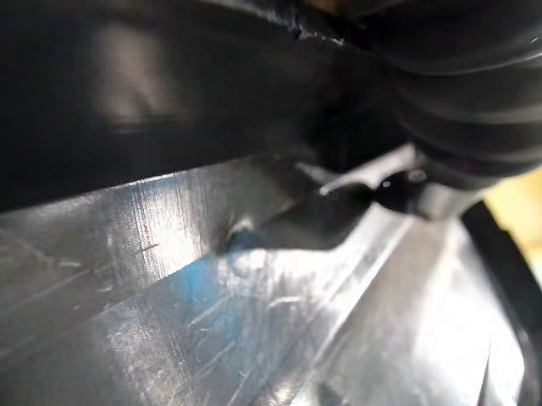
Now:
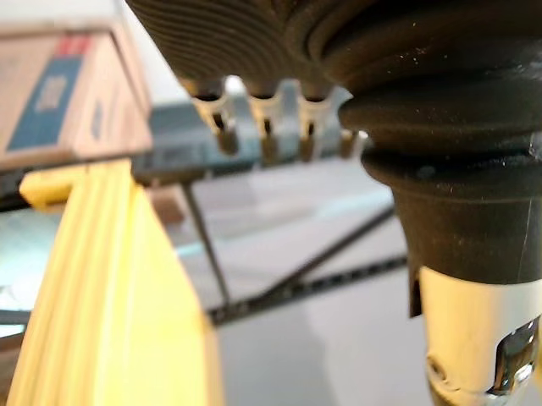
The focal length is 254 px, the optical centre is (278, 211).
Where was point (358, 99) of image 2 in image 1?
on the gripper
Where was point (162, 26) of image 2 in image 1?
moved
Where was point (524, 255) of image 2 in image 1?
on the gripper
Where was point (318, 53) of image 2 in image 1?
on the gripper
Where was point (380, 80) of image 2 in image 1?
on the gripper
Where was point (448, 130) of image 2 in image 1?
on the gripper
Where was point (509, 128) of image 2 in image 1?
on the gripper
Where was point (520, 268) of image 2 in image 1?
on the gripper
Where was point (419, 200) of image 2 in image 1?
on the gripper
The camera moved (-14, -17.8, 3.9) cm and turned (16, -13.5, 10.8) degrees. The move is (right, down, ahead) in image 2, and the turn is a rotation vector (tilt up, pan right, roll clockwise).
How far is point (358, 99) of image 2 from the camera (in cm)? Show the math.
Match in image 1: it moves with the camera, so can't triangulate
Depth ≈ 6.9 cm
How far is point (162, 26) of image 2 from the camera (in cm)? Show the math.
Match in image 1: it moved, so can't triangulate
Depth ≈ 7.5 cm
